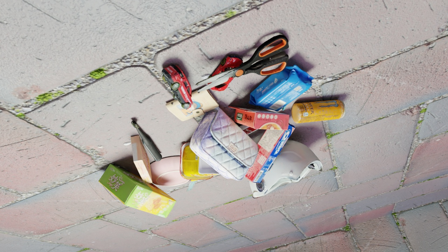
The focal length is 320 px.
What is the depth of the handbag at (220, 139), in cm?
88.1
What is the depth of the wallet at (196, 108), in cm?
82.8
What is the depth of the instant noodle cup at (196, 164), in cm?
96.1
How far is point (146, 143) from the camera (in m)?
0.910
